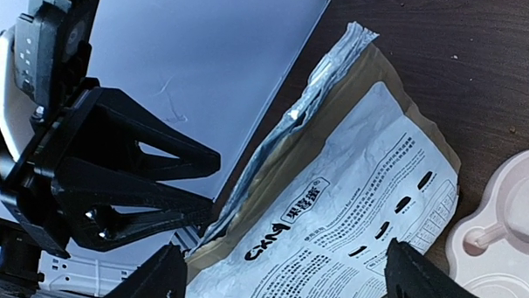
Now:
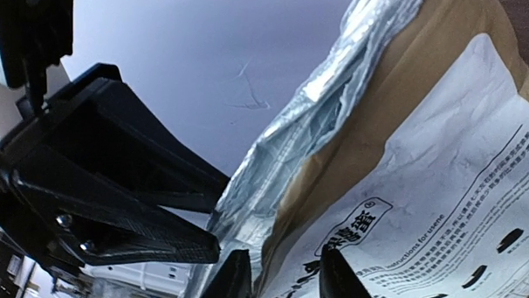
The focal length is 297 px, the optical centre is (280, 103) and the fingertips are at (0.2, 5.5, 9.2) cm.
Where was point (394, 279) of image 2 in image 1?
[330, 238]
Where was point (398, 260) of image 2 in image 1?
[334, 220]
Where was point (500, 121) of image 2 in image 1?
[392, 131]
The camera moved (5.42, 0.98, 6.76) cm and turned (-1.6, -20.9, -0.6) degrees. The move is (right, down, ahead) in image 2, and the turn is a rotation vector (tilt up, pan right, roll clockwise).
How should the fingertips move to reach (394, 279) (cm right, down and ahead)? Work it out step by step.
Same point in image 1: (330, 238)
Lens distortion: too large to triangulate
Depth by eye ≈ 13.4 cm
Right of the camera ≈ 6.2 cm
Down from the camera ≈ 9.5 cm
From the fingertips = (right, down, depth) - fingertips = (6.2, 9.5, 13.4) - (0.2, 5.5, 9.2) = (6.0, 4.0, 4.2) cm
Would closing now pinch that exact spot? no
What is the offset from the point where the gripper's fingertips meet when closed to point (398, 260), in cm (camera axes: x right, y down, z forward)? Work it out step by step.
Same point in image 1: (334, 220)
Lens distortion: too large to triangulate
Depth by eye ≈ 12.9 cm
Right of the camera ≈ 6.1 cm
Down from the camera ≈ 8.0 cm
From the fingertips = (right, down, depth) - fingertips = (6.1, 8.0, 12.9) - (0.2, 5.5, 9.2) = (5.9, 2.5, 3.7) cm
Would closing now pinch that exact spot? no
